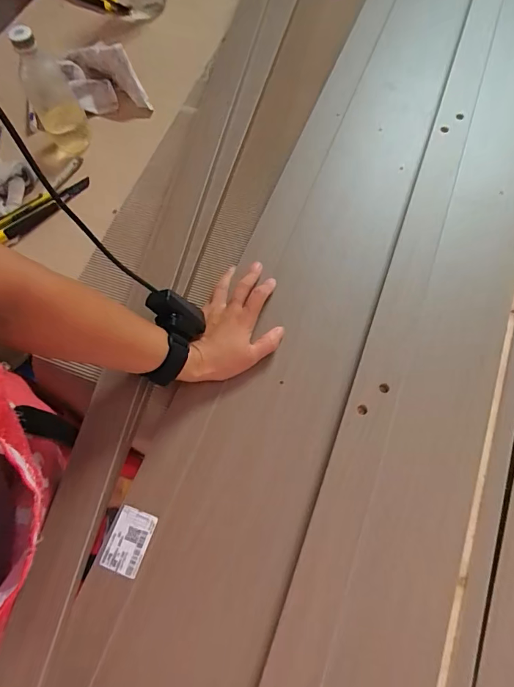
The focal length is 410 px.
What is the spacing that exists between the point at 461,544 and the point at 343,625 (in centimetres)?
14.0

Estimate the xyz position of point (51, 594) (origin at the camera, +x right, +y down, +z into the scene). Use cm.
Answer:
(-20.5, 25.0, 41.0)

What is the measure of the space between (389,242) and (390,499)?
0.316 meters

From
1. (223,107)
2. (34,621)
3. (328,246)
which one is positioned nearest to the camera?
(34,621)

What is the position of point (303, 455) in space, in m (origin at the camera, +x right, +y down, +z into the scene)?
(0.053, 0.126, 0.464)

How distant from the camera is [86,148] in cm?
64.5

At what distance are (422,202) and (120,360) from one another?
444mm

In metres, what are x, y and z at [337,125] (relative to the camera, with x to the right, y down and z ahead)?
(0.124, -0.335, 0.627)

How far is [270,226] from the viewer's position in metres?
0.557

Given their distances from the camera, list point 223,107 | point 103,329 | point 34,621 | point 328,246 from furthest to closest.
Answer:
point 223,107, point 328,246, point 34,621, point 103,329

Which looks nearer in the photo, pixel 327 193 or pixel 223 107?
pixel 327 193

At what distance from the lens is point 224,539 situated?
0.442 meters

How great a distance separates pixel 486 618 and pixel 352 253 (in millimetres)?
417

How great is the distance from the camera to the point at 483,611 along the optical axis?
1.315 ft

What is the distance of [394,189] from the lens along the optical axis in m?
0.570

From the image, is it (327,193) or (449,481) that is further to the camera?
(327,193)

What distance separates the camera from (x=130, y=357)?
0.385 metres

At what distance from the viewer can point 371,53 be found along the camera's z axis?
0.678 meters

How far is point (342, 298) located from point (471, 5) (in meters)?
0.640

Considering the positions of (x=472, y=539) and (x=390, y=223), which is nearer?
(x=472, y=539)

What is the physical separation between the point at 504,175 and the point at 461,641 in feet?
1.820

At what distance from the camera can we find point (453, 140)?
58.2 centimetres

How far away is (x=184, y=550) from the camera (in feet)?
1.432
